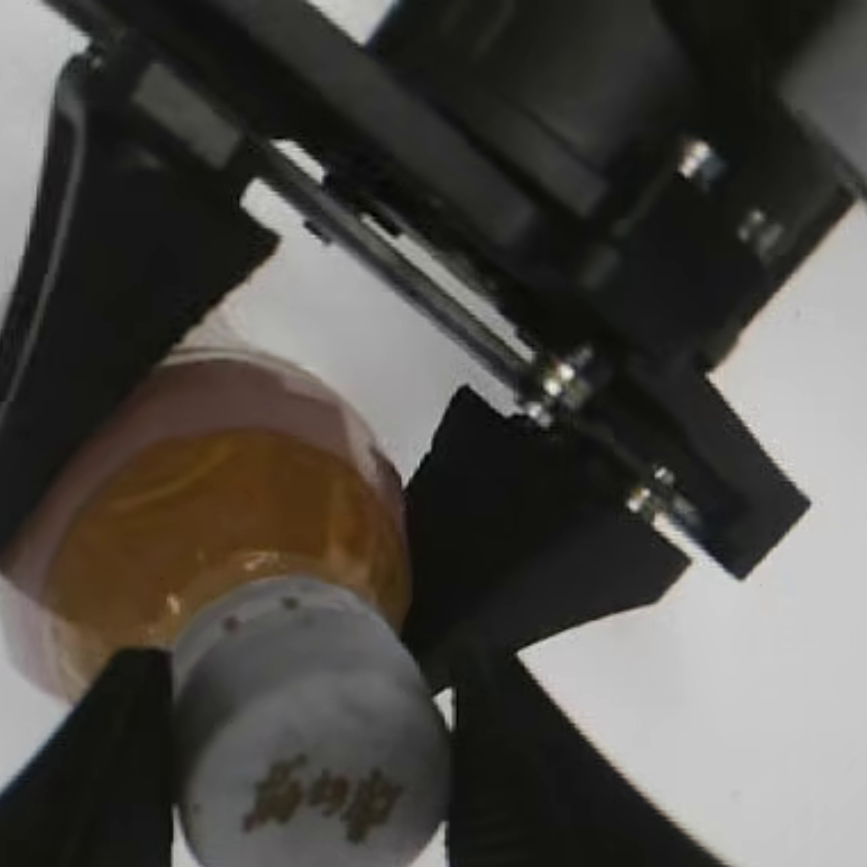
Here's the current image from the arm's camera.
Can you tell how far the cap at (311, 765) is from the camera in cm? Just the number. 10.8
